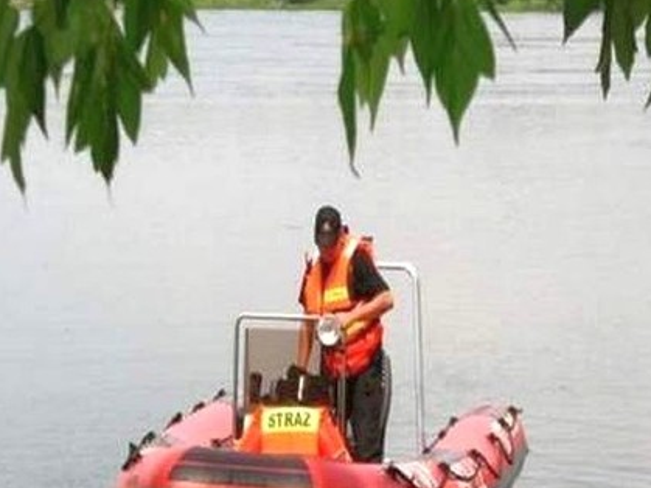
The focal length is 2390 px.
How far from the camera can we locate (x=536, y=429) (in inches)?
694

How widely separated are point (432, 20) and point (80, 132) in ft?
1.69

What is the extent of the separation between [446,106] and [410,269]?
9334 mm

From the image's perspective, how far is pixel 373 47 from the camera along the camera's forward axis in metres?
3.24

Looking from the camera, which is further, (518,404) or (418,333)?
(518,404)

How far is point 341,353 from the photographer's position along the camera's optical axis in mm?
11105

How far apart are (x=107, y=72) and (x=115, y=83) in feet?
0.07

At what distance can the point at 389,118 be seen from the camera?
4796cm

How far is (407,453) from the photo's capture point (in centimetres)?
1593

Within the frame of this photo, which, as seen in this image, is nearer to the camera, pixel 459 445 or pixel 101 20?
pixel 101 20

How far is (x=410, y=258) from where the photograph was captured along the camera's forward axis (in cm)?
2613

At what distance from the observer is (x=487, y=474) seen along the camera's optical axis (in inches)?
463

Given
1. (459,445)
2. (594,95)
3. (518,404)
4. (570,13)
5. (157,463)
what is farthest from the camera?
(594,95)

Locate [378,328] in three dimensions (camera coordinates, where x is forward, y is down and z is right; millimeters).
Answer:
(11352, 402, 251)

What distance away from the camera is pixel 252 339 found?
1133 centimetres

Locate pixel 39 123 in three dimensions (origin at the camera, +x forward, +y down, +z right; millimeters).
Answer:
(3037, -153, -363)

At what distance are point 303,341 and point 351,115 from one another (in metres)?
8.13

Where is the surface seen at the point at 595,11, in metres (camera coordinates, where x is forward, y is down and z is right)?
(3.68, -0.36, 0.41)

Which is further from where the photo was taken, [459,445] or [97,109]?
[459,445]

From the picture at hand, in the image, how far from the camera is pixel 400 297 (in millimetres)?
22510

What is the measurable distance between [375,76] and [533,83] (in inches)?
2281

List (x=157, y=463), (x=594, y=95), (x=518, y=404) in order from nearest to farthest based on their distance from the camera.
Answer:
1. (x=157, y=463)
2. (x=518, y=404)
3. (x=594, y=95)

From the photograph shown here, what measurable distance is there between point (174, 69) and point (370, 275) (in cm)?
787
